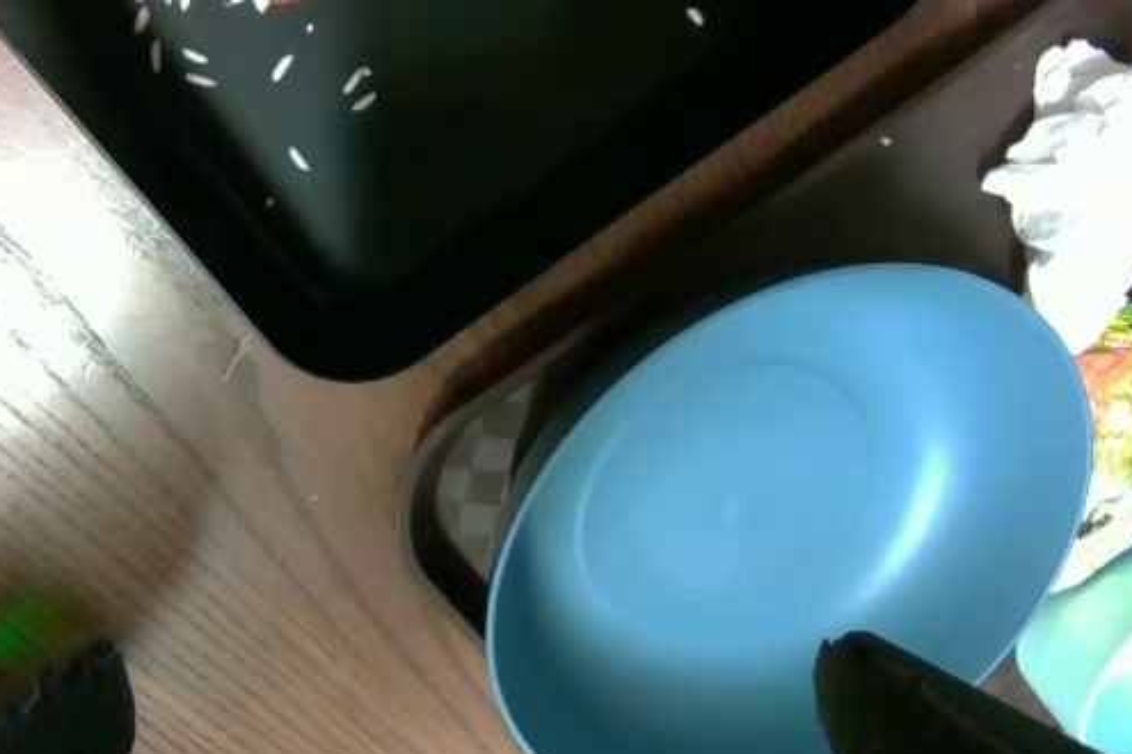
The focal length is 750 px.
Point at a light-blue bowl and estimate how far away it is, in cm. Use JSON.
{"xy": [812, 483], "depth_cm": 27.0}
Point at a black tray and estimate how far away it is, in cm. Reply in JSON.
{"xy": [552, 103], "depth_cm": 20.0}
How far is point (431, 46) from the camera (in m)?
0.19
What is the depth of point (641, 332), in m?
0.22
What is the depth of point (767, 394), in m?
0.25
